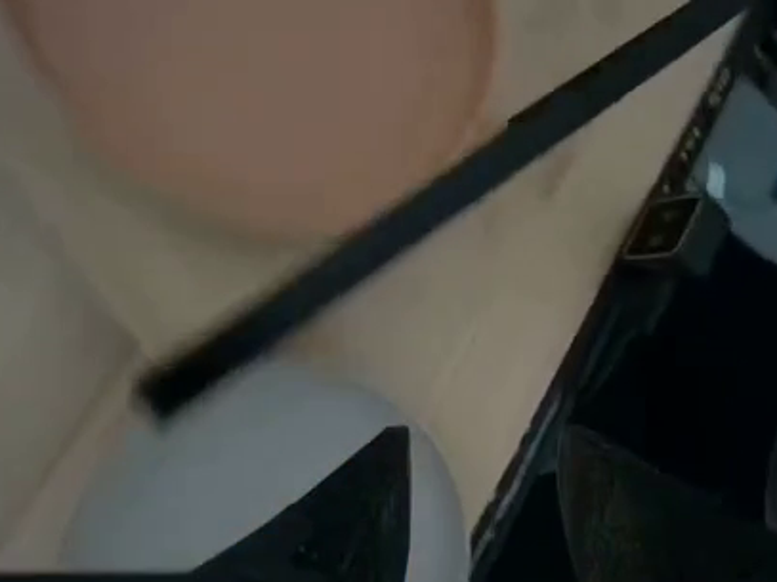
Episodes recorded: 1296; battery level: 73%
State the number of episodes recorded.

1296 episodes

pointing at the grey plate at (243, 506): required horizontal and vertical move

Left 0.104 metres, down 0.119 metres

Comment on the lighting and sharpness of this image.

The image is dim and rather blurry.

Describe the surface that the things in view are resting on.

They are on a pale, wood-like surface with a dark edge on the right.

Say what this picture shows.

A long dark bar extends over a pale surface holding a pinkish-orange round item and a whitish-grey round item, with dark gripper fingers at the bottom.

